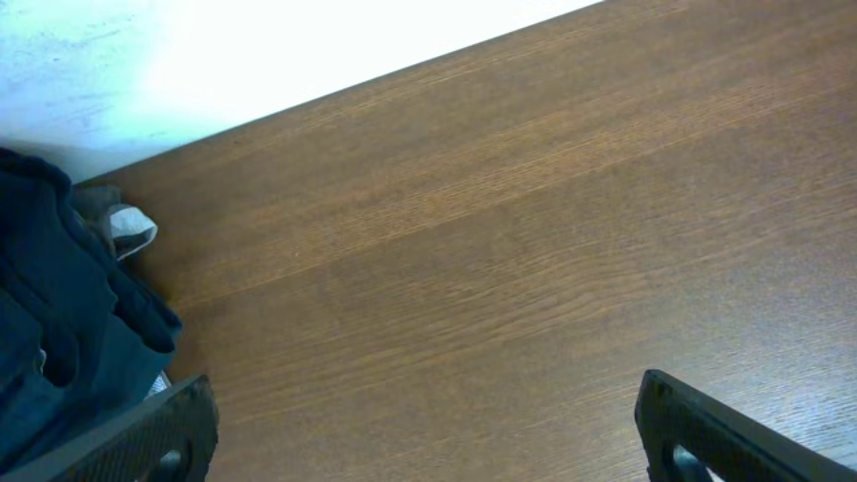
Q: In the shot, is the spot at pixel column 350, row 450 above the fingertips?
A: No.
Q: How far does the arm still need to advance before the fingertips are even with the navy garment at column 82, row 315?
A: 7.3 inches more.
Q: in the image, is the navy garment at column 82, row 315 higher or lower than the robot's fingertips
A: The navy garment at column 82, row 315 is higher in the image.
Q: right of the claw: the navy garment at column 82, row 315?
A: no
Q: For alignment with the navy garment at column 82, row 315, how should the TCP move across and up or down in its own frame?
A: Move 9.9 inches to the left and 4.4 inches down.
